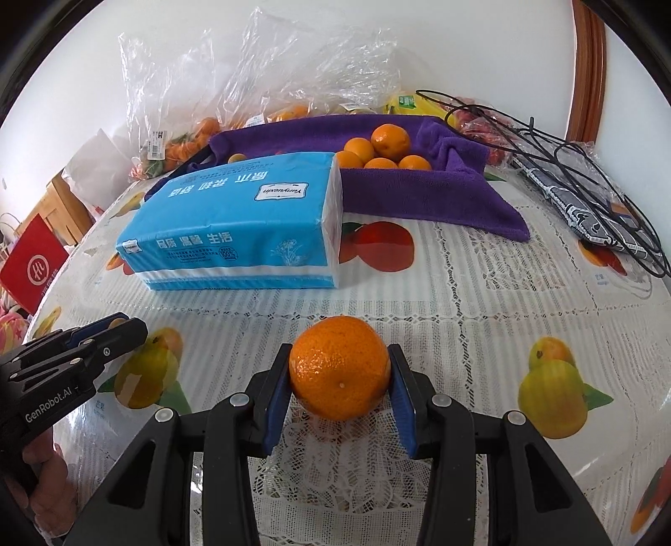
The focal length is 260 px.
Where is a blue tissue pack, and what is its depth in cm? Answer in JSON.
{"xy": [259, 222], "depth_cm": 11.8}
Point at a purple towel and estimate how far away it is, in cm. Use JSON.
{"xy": [453, 194], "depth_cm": 17.4}
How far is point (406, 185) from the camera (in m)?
0.180
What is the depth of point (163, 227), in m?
0.126
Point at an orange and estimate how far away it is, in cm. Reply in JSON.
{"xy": [339, 360], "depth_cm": 9.4}
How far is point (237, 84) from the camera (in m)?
0.307
